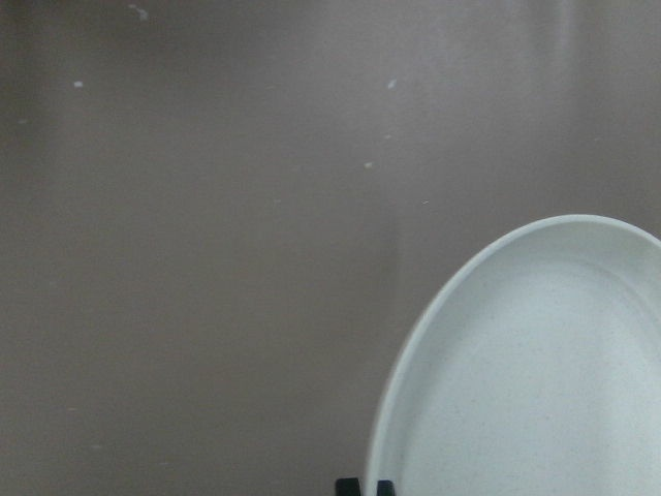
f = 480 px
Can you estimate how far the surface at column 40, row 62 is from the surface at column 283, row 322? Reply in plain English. A straight line from the surface at column 283, row 322 to the surface at column 40, row 62 would be 201 mm long.
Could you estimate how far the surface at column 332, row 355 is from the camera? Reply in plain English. Looking through the camera, the surface at column 332, row 355 is about 313 mm away.
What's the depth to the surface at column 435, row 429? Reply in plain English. The distance from the camera to the surface at column 435, row 429 is 174 mm.
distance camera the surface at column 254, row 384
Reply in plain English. The camera sees the surface at column 254, row 384 at a depth of 294 mm.
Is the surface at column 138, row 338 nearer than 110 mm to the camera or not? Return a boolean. False
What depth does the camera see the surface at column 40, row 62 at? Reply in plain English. The z-distance from the camera to the surface at column 40, row 62 is 261 mm.
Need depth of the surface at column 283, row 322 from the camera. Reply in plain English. From the viewpoint of this photo, the surface at column 283, row 322 is 302 mm away.
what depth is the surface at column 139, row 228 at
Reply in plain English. The distance from the camera to the surface at column 139, row 228 comes out to 275 mm.
